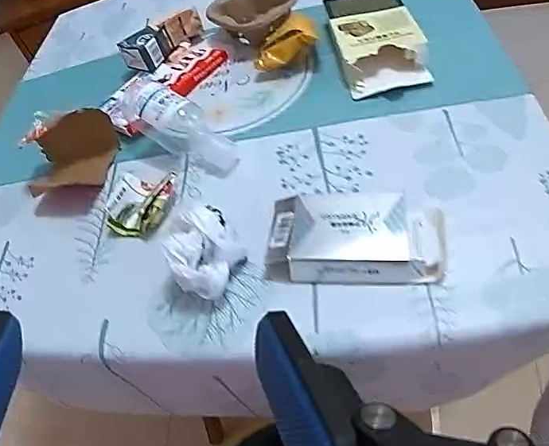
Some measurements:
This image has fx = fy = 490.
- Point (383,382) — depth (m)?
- Somewhere near 0.357 m.
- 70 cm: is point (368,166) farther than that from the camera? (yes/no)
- No
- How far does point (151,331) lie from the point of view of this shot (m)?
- Looks like 0.360 m.
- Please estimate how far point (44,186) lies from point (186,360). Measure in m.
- About 0.259 m apart.
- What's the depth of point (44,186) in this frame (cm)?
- Point (44,186) sits about 47.1 cm away.
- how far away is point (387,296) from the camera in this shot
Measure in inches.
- Approximately 13.4 in.
